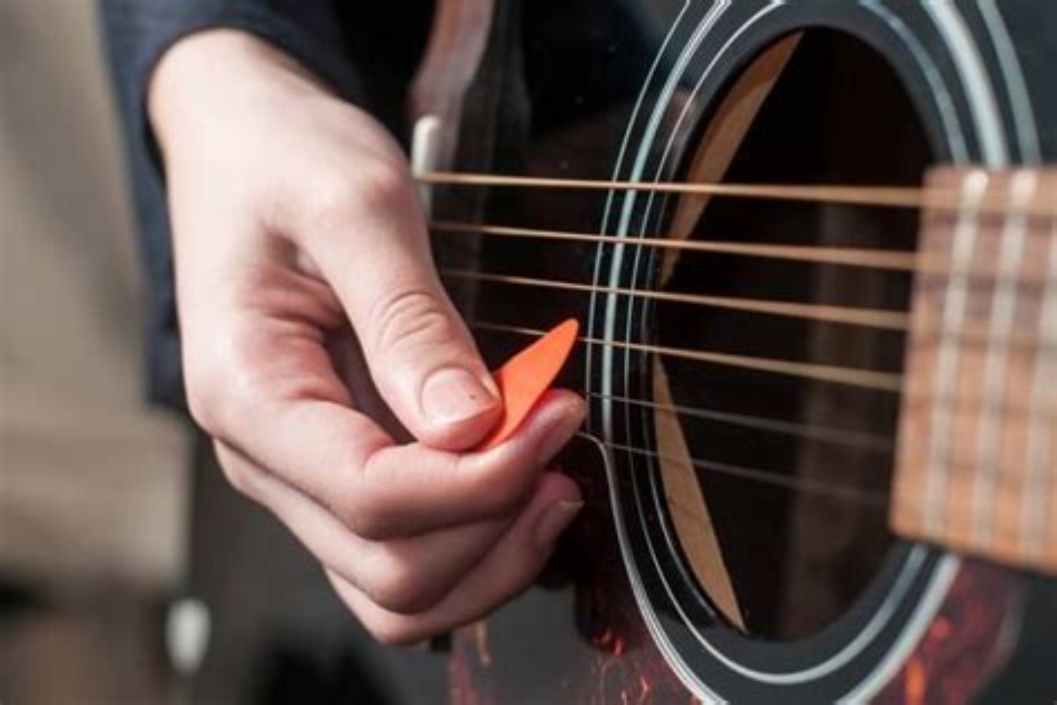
Query: Please estimate the real-world length of the sound hole, taking its longest visible dimension. I need it in cm. Number only.
Result: 11
Query: Depth to the sound hole, please. I need it in cm. Number only.
Result: 43
